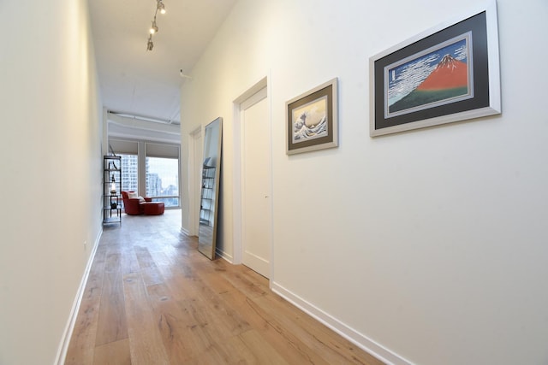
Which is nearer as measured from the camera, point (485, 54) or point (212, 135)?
point (485, 54)

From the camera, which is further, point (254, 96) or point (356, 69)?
point (254, 96)

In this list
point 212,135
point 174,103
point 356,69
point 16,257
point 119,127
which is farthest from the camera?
point 119,127

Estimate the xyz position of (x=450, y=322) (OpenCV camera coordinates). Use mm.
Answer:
(852, 677, 1188)

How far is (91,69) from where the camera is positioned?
362cm

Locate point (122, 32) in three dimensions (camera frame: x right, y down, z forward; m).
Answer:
(-2.26, -2.26, 3.70)

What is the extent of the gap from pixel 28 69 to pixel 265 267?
2.44 m

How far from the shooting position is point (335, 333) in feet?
5.63

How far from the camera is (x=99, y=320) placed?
1.90m

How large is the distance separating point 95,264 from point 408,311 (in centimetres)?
360

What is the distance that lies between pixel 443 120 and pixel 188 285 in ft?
8.36

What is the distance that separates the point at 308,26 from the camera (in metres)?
2.01

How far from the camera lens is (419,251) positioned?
1304 mm

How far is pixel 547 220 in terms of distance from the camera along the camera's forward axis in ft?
3.09

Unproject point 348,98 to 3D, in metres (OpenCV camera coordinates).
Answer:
(0.51, -0.57, 1.68)

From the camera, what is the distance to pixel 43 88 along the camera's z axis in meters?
1.26

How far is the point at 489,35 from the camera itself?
1062mm

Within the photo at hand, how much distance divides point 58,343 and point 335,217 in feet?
6.05

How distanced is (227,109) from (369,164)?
8.02 ft

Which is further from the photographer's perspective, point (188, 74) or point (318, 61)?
point (188, 74)

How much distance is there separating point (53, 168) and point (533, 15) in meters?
2.46

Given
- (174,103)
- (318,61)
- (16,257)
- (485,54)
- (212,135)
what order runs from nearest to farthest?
(16,257)
(485,54)
(318,61)
(212,135)
(174,103)

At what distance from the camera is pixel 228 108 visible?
3.42 metres
